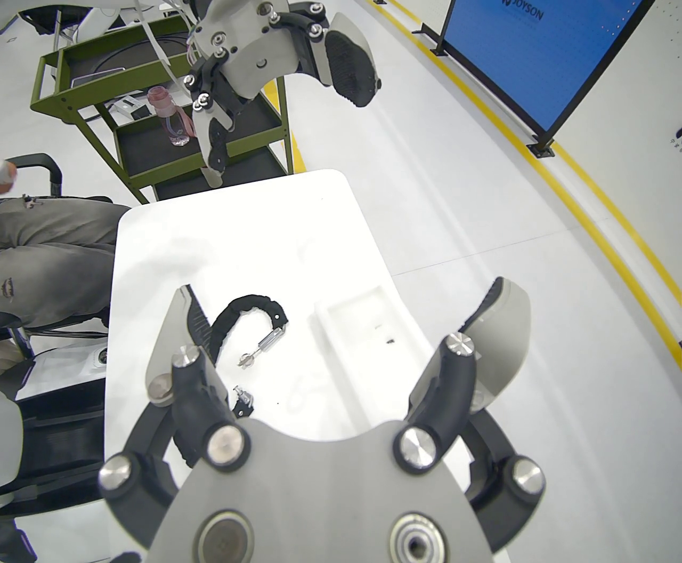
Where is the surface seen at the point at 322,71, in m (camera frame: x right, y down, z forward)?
(-0.008, -0.149, 0.178)

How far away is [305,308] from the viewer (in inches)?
20.81

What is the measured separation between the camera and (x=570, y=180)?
5.368 feet

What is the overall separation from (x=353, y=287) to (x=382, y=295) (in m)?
0.07

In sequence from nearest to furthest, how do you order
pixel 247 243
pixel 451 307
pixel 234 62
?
pixel 234 62, pixel 247 243, pixel 451 307

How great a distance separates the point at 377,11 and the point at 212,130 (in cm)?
431.8

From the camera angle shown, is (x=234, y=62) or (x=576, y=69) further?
(x=576, y=69)

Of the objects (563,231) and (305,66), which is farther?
(563,231)

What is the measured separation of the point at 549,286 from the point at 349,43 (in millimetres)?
1605

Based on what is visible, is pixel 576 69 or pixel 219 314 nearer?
pixel 219 314

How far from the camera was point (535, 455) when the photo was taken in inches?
36.41

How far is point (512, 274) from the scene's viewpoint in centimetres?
128.6

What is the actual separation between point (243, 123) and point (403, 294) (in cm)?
104.4

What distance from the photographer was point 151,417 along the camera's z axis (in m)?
0.08

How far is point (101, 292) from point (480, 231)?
65.67 inches

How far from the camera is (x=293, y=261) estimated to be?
1.889 ft

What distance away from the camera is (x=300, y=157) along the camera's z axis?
5.090 ft

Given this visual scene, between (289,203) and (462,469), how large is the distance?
2.144 feet

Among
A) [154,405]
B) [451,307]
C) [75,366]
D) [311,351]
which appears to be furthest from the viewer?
[451,307]

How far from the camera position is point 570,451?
3.058ft

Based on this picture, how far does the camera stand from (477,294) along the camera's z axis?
3.995 feet

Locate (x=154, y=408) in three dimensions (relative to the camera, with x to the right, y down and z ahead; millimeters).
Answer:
(-58, 43, 80)

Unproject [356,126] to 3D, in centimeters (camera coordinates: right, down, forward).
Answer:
(16.4, -104.8, 174.2)
